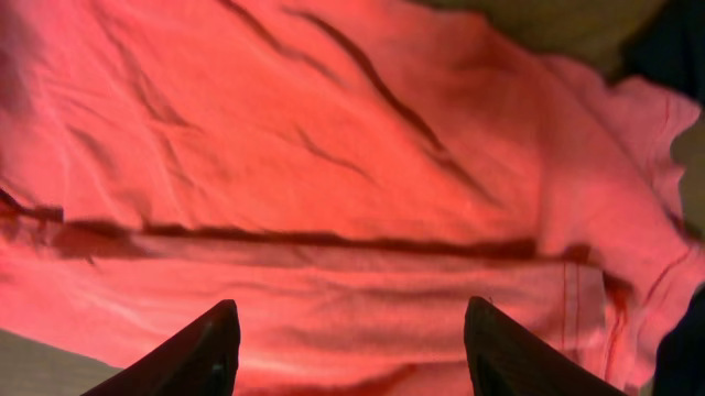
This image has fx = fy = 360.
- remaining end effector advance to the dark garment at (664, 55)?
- About 13.2 centimetres, forward only.
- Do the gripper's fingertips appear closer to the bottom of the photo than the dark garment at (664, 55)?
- Yes.
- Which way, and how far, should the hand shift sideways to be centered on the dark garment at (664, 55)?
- Looks like 16.7 centimetres right.
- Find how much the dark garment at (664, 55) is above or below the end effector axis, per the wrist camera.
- I'd say 6.1 centimetres up.
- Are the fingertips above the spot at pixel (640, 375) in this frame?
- Yes.
